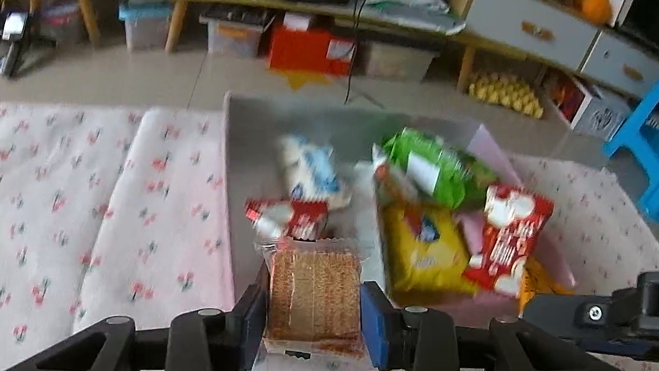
**Suppose two grippers wait at opposite side edges of the image. Which one, left or right, has the longer reach to the cherry-print cloth located at 52,221?
1) left
2) right**
2)

**Would a small pan to the right move the cherry-print cloth located at 52,221 closer to the edge of the picture?
1) yes
2) no**
1)

